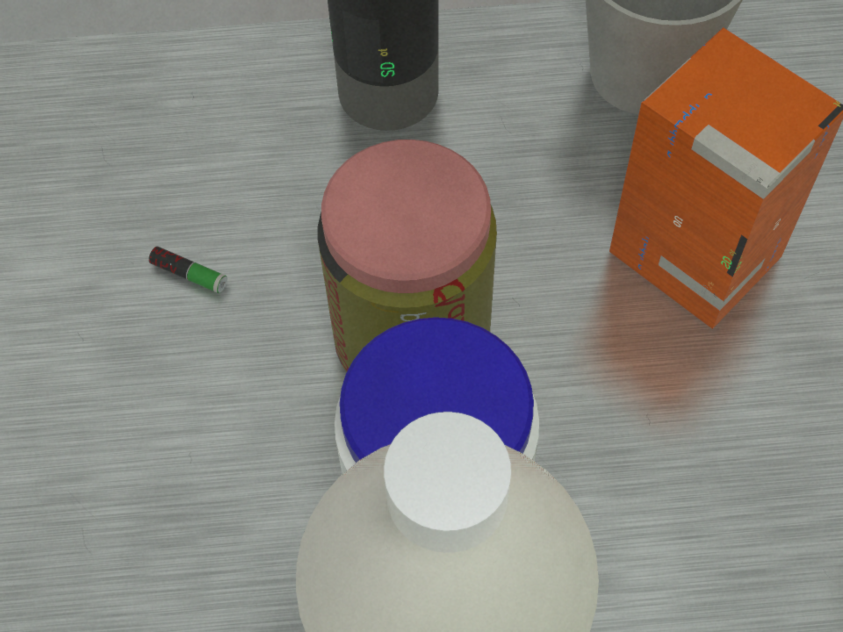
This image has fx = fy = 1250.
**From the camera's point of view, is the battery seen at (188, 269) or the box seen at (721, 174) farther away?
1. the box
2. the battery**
2

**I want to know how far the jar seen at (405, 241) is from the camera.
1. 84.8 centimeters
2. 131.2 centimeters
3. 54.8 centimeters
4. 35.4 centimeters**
3

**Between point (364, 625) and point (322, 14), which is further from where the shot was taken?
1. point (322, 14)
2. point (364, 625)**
1

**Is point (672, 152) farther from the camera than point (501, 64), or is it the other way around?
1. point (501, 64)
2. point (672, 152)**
1

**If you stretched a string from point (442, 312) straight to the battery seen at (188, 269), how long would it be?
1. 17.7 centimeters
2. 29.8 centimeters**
1

